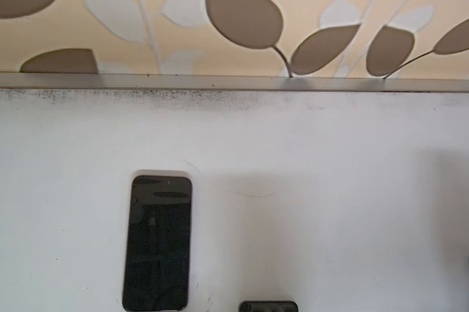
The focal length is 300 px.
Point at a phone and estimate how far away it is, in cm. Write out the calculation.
Position in the image: (155, 287)
Edge pixels: (127, 242), (190, 245)
Size in the image = √((190 − 127)² + (245 − 242)²) = 63 px
Actual size ≈ 7.1 cm
Depth = focal length × actual size / size in the image = 300 × 7.1 / 63 = 33.8 cm
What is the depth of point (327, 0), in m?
0.343
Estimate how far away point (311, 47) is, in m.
0.408
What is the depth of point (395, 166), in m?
0.428
